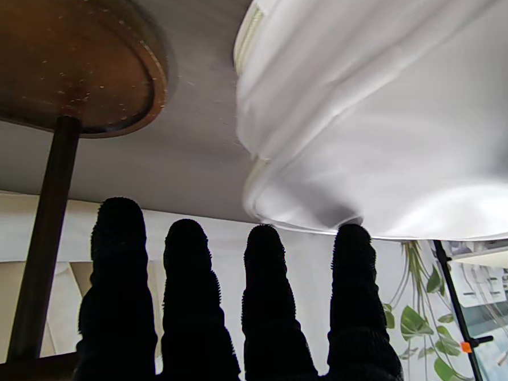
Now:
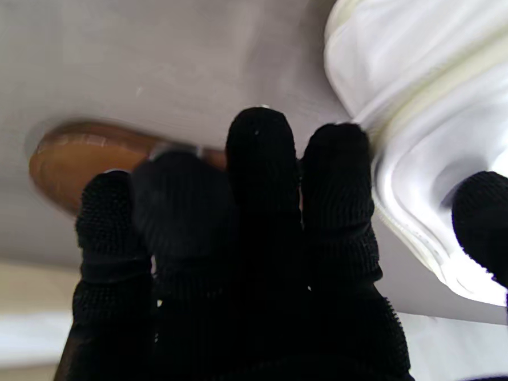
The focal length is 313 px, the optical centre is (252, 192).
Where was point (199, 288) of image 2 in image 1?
moved
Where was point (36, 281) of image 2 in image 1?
out of view
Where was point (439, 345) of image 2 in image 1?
[311, 257]
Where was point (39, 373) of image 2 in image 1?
out of view
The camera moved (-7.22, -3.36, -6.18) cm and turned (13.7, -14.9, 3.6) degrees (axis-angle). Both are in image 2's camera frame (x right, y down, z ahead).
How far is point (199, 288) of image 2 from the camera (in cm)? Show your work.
Match in image 1: it moved, so can't triangulate
Depth by eye ≈ 6.7 cm
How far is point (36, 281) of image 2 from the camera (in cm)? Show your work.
Match in image 1: out of view, so can't triangulate
Depth by eye ≈ 39.5 cm
